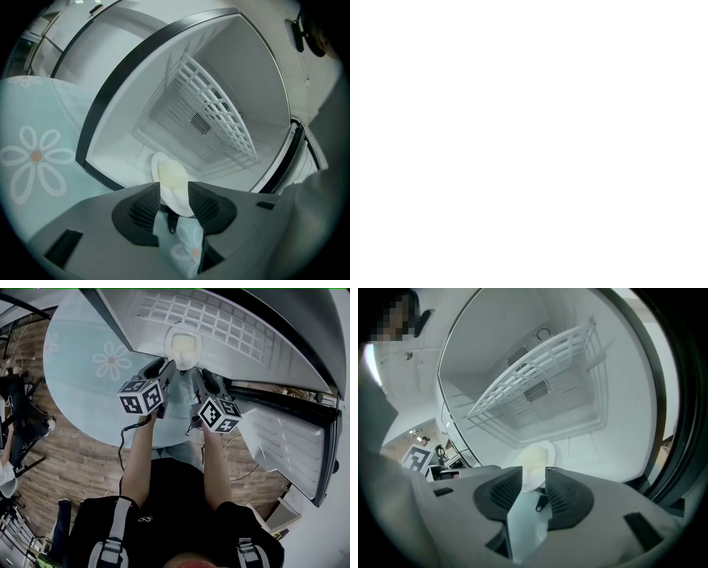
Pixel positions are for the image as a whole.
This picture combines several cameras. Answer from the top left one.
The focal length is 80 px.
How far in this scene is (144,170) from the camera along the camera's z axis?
6.05 inches

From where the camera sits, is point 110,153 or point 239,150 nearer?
point 110,153

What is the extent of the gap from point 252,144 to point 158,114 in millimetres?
287

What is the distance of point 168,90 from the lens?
0.238m

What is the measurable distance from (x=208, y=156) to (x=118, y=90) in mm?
378

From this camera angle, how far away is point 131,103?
0.101 metres

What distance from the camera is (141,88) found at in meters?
0.094

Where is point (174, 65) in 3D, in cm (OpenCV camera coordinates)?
(-0.1, -12.6, 11.1)

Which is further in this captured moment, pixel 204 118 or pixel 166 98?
pixel 204 118

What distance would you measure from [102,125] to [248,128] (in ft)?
1.533

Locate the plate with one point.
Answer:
(173,183)

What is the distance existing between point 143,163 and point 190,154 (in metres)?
0.217

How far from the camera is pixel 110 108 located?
0.233 feet

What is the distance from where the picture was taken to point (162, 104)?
26.0 centimetres

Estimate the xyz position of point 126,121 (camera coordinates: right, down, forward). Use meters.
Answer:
(-0.087, -0.034, 0.133)

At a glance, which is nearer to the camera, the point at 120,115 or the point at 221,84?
the point at 120,115

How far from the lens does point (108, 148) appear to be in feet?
0.387

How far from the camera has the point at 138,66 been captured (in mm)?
62
